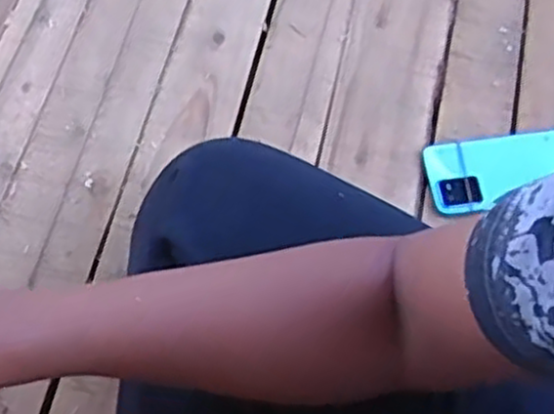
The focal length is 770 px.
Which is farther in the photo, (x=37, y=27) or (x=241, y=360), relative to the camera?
(x=37, y=27)

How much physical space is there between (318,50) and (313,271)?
432mm

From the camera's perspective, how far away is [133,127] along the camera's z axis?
0.76 meters

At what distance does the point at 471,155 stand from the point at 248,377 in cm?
41.1

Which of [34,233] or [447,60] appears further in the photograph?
[447,60]

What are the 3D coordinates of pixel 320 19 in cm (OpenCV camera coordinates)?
(4.5, -19.8, 82.7)

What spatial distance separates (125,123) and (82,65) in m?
0.08

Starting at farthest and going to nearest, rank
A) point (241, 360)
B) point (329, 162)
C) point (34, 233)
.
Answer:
1. point (329, 162)
2. point (34, 233)
3. point (241, 360)

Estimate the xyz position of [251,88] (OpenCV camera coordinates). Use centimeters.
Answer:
(-2.7, -12.3, 80.3)

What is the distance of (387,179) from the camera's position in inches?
29.86

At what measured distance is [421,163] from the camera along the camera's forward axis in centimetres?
75.9

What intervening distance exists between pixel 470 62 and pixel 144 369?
1.805 feet

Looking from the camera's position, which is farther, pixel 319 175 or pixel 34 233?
pixel 34 233

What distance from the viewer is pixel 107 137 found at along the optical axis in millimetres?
749

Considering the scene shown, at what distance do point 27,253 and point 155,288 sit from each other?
0.32 metres

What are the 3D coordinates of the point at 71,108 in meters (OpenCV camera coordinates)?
(-0.205, -0.098, 0.758)

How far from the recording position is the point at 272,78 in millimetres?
797

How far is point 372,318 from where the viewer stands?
0.43m

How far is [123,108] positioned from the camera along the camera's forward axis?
0.76 meters

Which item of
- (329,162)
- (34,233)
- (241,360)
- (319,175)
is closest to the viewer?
(241,360)

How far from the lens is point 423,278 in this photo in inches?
16.74

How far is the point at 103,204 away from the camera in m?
0.72

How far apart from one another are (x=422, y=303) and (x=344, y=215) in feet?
0.50
